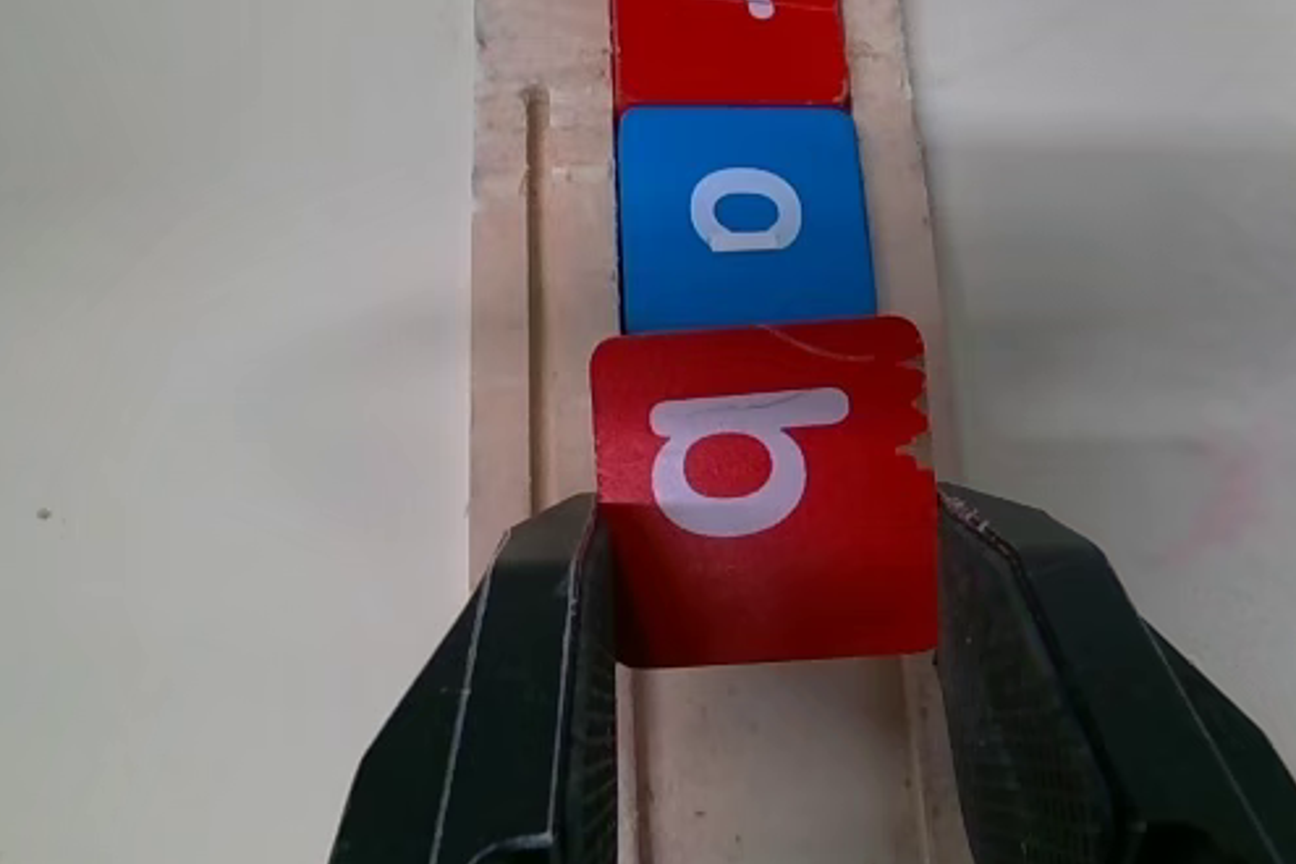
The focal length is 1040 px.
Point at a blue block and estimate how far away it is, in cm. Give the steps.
Location: (742, 200)
Opposite edges: (618, 221), (864, 207)
Apparent size = √((864 − 618)² + (221 − 207)²) = 246 px
Physical size ≈ 3.1 cm
Depth = focal length × physical size ÷ apparent size = 1040 × 3.1 ÷ 246 = 13.1 cm
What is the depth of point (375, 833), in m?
0.061
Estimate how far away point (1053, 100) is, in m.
0.149
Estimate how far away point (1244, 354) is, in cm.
13.9
